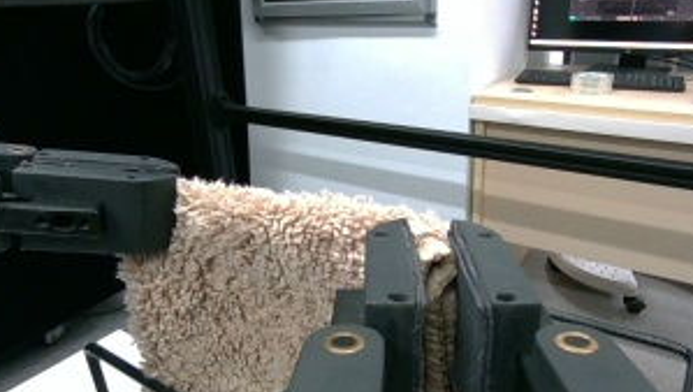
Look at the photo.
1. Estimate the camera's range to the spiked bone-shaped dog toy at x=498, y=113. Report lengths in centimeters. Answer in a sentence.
This photo doesn't show any spiked bone-shaped dog toy.
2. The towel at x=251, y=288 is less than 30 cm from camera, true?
yep
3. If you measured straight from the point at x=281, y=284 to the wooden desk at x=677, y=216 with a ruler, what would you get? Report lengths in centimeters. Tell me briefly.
Around 130.1 cm.
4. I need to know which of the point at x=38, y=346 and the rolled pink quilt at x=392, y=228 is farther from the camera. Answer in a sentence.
I don't see the rolled pink quilt anywhere in the frame.
